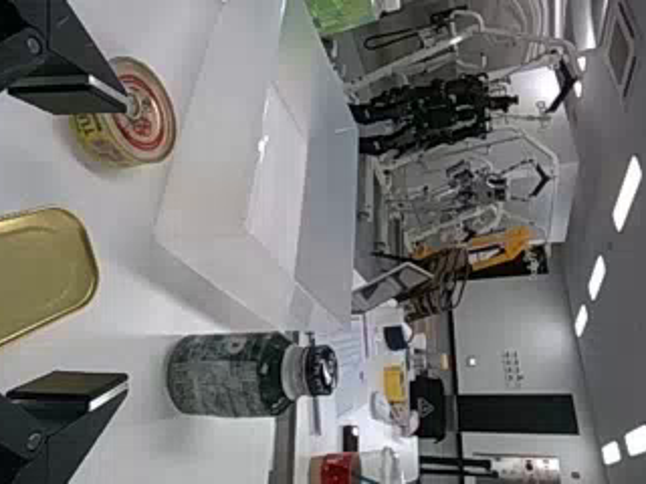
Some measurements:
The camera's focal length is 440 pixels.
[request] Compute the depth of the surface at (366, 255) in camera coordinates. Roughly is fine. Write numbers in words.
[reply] four hundred four centimetres
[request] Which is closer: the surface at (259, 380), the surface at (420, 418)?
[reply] the surface at (259, 380)
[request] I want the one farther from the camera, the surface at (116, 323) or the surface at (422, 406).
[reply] the surface at (422, 406)
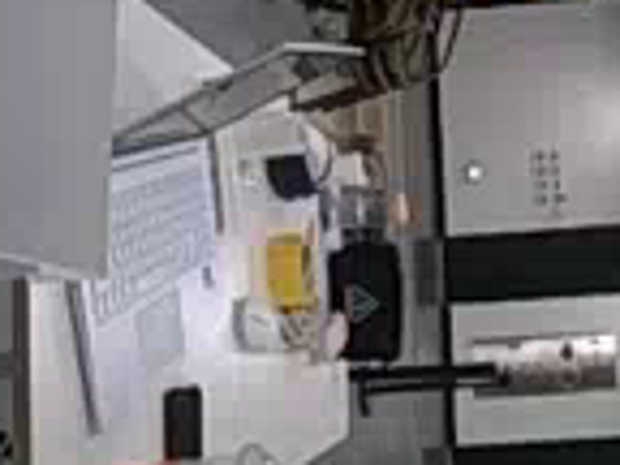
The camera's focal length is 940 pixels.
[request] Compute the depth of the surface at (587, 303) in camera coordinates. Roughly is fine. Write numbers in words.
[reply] eight hundred nine centimetres
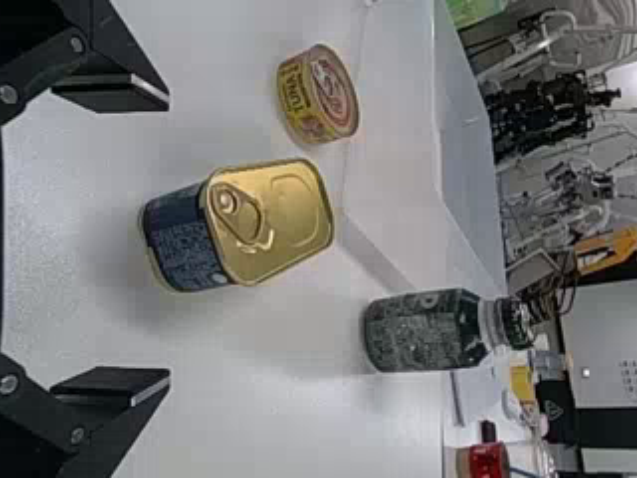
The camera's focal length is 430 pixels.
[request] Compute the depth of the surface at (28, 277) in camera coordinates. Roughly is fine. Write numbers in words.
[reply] seventeen centimetres
